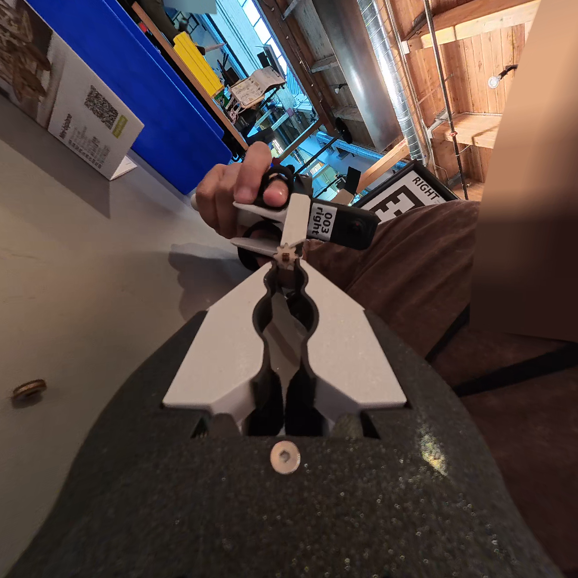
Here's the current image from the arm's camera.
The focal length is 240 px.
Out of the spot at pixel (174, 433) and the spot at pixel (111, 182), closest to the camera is the spot at pixel (174, 433).
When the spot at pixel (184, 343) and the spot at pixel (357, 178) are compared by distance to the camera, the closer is the spot at pixel (184, 343).
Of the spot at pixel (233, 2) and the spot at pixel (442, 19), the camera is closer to the spot at pixel (442, 19).
